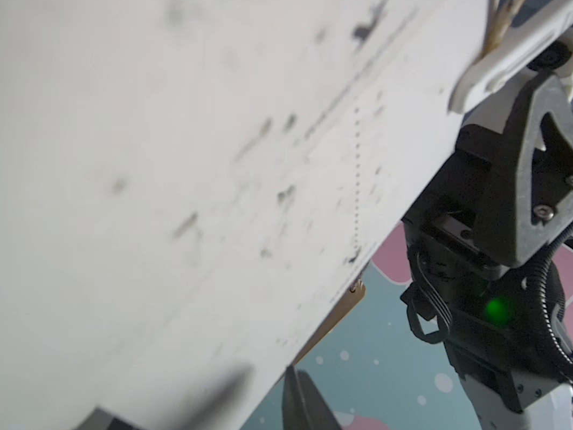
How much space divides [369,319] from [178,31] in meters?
0.871

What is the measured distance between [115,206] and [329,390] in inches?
33.21

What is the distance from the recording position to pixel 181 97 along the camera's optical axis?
0.127 ft

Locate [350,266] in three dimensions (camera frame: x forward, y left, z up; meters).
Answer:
(0.125, -0.019, -0.015)

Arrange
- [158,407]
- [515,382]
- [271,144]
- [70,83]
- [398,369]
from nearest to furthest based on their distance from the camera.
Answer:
[70,83] → [271,144] → [158,407] → [515,382] → [398,369]

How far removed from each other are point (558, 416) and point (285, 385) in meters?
0.297

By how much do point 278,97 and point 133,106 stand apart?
0.068 ft

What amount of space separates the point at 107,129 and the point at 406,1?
51 mm

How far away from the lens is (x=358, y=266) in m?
0.134

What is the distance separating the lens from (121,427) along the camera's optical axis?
69mm

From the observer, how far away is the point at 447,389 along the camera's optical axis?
0.790 metres

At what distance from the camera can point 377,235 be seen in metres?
0.131

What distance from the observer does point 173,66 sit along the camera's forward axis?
1.44 inches

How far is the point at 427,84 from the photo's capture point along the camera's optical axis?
89 mm

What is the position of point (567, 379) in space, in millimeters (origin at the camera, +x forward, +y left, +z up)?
(291, -182, -101)

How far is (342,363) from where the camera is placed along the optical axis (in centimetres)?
82.5

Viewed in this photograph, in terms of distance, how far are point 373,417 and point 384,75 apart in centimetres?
82.3

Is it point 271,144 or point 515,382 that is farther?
point 515,382

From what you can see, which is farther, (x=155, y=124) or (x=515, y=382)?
(x=515, y=382)

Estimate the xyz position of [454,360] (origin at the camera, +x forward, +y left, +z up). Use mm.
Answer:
(341, -133, -111)

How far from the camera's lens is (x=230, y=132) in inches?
1.81

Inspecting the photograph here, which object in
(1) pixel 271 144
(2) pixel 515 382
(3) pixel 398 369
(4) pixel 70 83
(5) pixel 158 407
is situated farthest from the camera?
(3) pixel 398 369
